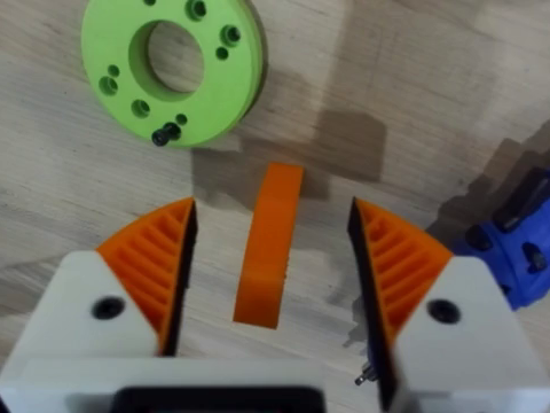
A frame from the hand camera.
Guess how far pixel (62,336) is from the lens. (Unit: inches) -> 4.3 inches
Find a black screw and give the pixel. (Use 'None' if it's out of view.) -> (163,138)
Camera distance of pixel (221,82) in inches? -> 8.3 inches
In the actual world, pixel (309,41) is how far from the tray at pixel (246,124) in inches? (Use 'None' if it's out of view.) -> None
